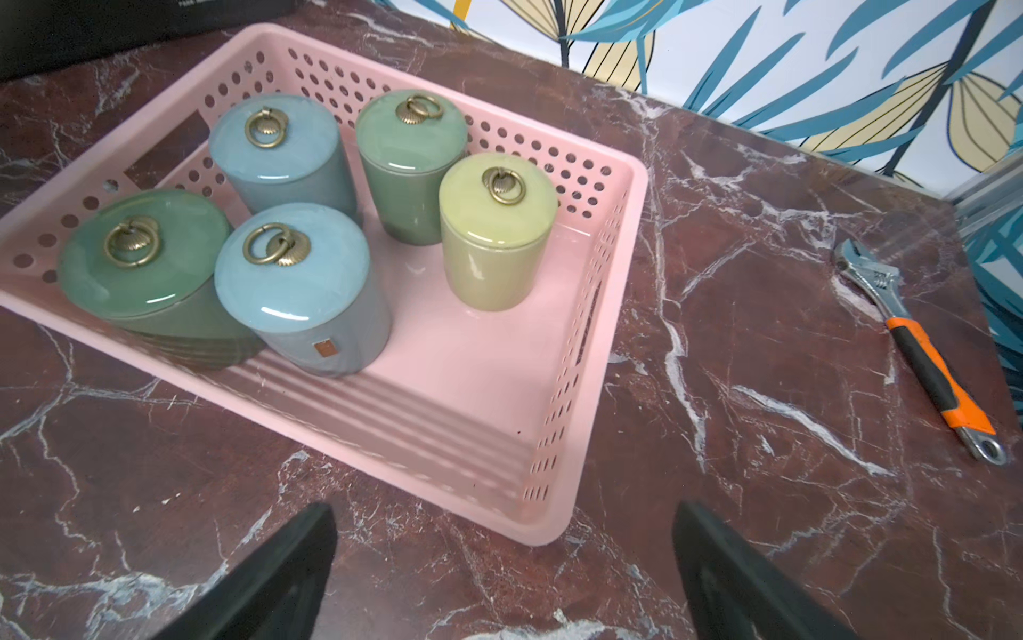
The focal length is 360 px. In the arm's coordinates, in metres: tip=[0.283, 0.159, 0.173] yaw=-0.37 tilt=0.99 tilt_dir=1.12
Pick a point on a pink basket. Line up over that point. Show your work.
Pink basket: pixel (463, 418)
Spot straight below the gripper: (483, 526)
Offset right in the picture ≈ -0.010 m
Offset up in the picture ≈ 0.065 m
Picture right, in the arm's axes = (cos(yaw), sin(yaw)) = (cos(-0.37), sin(-0.37)) = (0.932, -0.362)
Picture up, in the arm's axes = (-sin(yaw), cos(yaw)) = (0.362, 0.932)
Move = offset right · picture right + offset up · picture up = -0.010 · (0.932, -0.362) + 0.065 · (0.362, 0.932) = (0.014, 0.064) m
Goal = tip + move = (0.283, 0.159) + (0.014, 0.064) = (0.297, 0.223) m
Length of the move = √(0.014² + 0.064²) = 0.066 m
Lined up already (within 0.02 m)? 0.066 ≥ 0.02, so no
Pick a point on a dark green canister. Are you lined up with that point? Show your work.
Dark green canister: pixel (136, 263)
Spot straight below the gripper: (483, 526)
Offset right in the picture ≈ -0.182 m
Offset up in the picture ≈ 0.106 m
Picture right, in the arm's axes = (cos(yaw), sin(yaw)) = (cos(-0.37), sin(-0.37)) = (0.932, -0.362)
Picture up, in the arm's axes = (-sin(yaw), cos(yaw)) = (0.362, 0.932)
Move = offset right · picture right + offset up · picture up = -0.182 · (0.932, -0.362) + 0.106 · (0.362, 0.932) = (-0.131, 0.165) m
Goal = tip + move = (0.283, 0.159) + (-0.131, 0.165) = (0.152, 0.324) m
Length of the move = √((-0.131)² + 0.165²) = 0.211 m
Lined up (within 0.02 m)? 0.211 ≥ 0.02, so no
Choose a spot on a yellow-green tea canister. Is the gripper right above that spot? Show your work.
Yellow-green tea canister: pixel (498, 198)
Spot straight below the gripper: (483, 526)
Offset right in the picture ≈ 0.002 m
Offset up in the picture ≈ 0.165 m
Picture right, in the arm's axes = (cos(yaw), sin(yaw)) = (cos(-0.37), sin(-0.37)) = (0.932, -0.362)
Picture up, in the arm's axes = (-sin(yaw), cos(yaw)) = (0.362, 0.932)
Move = offset right · picture right + offset up · picture up = 0.002 · (0.932, -0.362) + 0.165 · (0.362, 0.932) = (0.062, 0.153) m
Goal = tip + move = (0.283, 0.159) + (0.062, 0.153) = (0.345, 0.312) m
Length of the move = √(0.062² + 0.153²) = 0.165 m
Lined up (within 0.02 m)? 0.165 ≥ 0.02, so no
